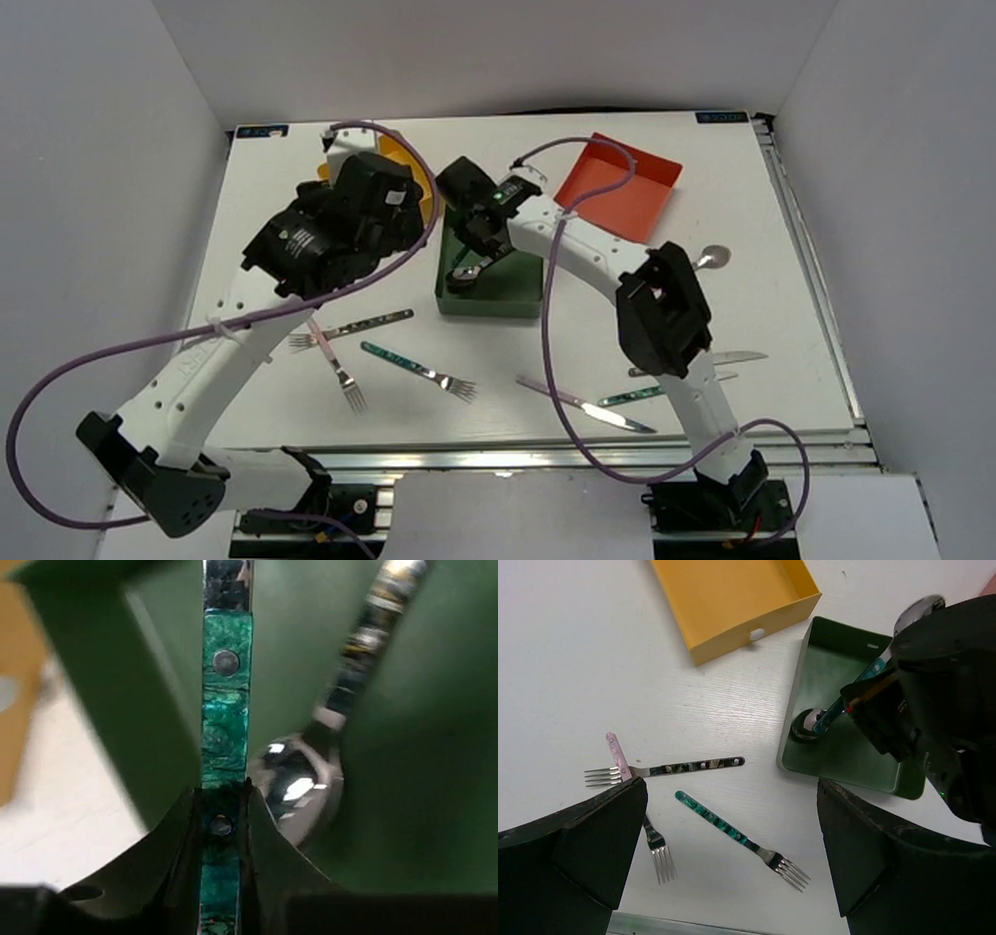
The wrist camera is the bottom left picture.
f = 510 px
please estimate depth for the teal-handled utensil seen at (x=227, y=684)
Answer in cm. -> 11.9
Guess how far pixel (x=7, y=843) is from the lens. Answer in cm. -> 32.4
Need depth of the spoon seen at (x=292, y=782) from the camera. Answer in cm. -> 20.8
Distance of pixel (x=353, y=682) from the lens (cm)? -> 19.7
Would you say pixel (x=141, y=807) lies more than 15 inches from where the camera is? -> no
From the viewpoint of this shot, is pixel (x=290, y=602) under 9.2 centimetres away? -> no
